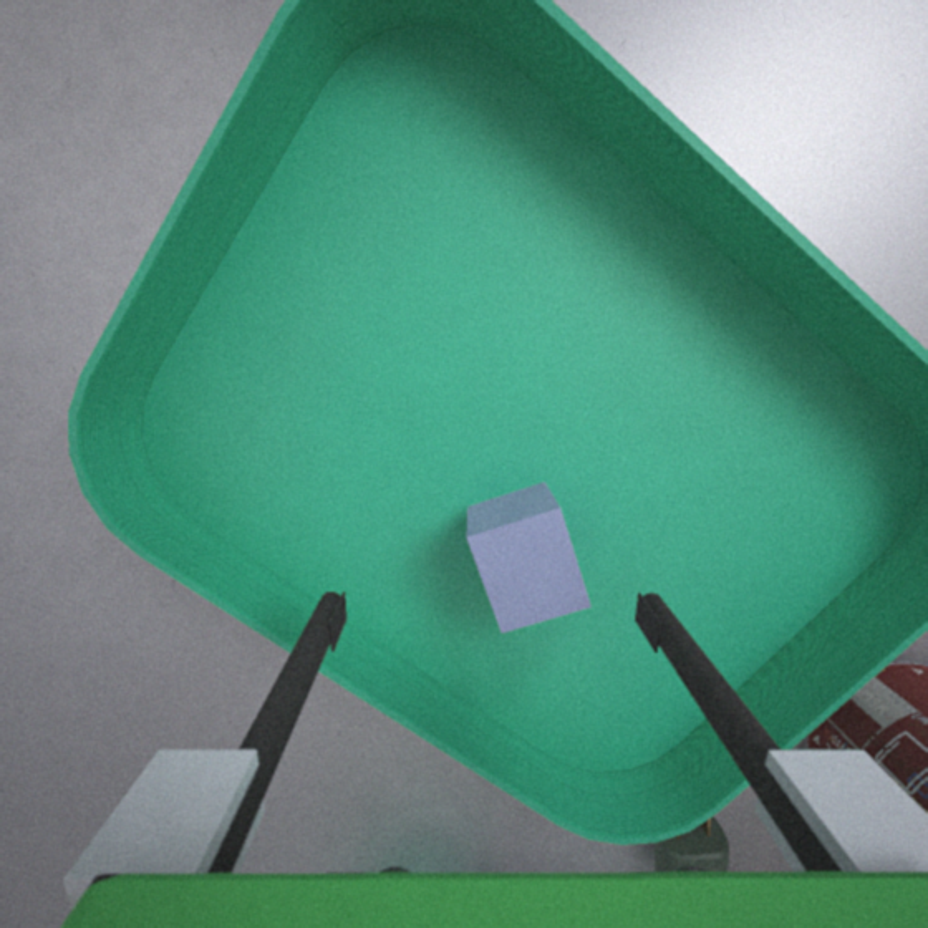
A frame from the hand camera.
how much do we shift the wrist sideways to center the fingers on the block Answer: Right 1.1 centimetres
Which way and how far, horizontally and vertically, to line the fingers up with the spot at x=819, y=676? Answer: Right 12.1 centimetres; down 4.1 centimetres
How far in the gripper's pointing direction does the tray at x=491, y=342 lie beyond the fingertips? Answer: 4.4 centimetres
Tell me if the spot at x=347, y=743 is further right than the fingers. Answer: No
